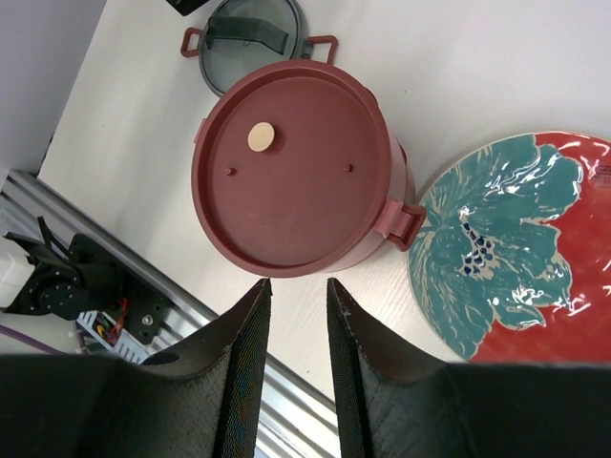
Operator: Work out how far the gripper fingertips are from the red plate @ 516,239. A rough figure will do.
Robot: Estimated at 10 in.
